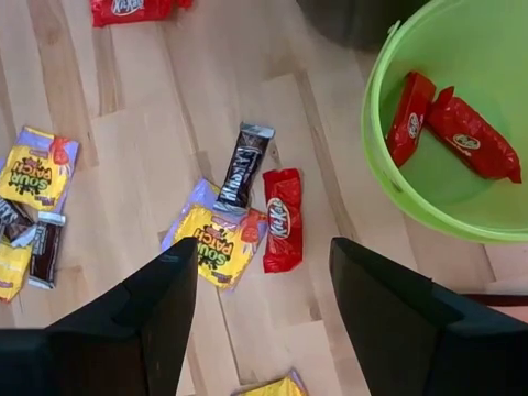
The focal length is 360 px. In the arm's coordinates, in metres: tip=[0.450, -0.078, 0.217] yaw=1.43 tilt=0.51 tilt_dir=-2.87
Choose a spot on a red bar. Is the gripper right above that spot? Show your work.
Red bar: pixel (282, 221)
Where the gripper would land: (304, 242)
Gap right in the image ≈ -0.019 m
Gap up in the image ≈ 0.018 m
Image right, in the arm's axes = (cos(yaw), sin(yaw)) = (cos(1.43), sin(1.43)) = (0.140, 0.990)
Image up, in the arm's axes = (-sin(yaw), cos(yaw)) = (-0.990, 0.140)
Move = gap right × image right + gap up × image up = -0.019 × (0.140, 0.990) + 0.018 × (-0.990, 0.140) = (-0.020, -0.016) m
Target = tip + move = (0.450, -0.078) + (-0.020, -0.016) = (0.430, -0.094) m
Distance to move = √((-0.020)² + (-0.016)²) = 0.026 m
Lined up (within 0.02 m)? 0.026 ≥ 0.02, so no
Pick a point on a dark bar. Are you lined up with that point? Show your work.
Dark bar: pixel (246, 165)
Where the gripper would land: (304, 242)
Gap right in the image ≈ -0.049 m
Gap up in the image ≈ 0.068 m
Image right, in the arm's axes = (cos(yaw), sin(yaw)) = (cos(1.43), sin(1.43)) = (0.140, 0.990)
Image up, in the arm's axes = (-sin(yaw), cos(yaw)) = (-0.990, 0.140)
Move = gap right × image right + gap up × image up = -0.049 × (0.140, 0.990) + 0.068 × (-0.990, 0.140) = (-0.074, -0.039) m
Target = tip + move = (0.450, -0.078) + (-0.074, -0.039) = (0.376, -0.117) m
Distance to move = √((-0.074)² + (-0.039)²) = 0.084 m
Lined up (within 0.02 m)? 0.084 ≥ 0.02, so no
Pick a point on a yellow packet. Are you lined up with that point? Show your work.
Yellow packet: pixel (217, 252)
Where the gripper would land: (304, 242)
Gap right in the image ≈ -0.078 m
Gap up in the image ≈ -0.010 m
Image right, in the arm's axes = (cos(yaw), sin(yaw)) = (cos(1.43), sin(1.43)) = (0.140, 0.990)
Image up, in the arm's axes = (-sin(yaw), cos(yaw)) = (-0.990, 0.140)
Move = gap right × image right + gap up × image up = -0.078 × (0.140, 0.990) + (-0.010) × (-0.990, 0.140) = (-0.001, -0.079) m
Target = tip + move = (0.450, -0.078) + (-0.001, -0.079) = (0.449, -0.157) m
Distance to move = √((-0.001)² + (-0.079)²) = 0.079 m
Lined up (within 0.02 m)? 0.079 ≥ 0.02, so no
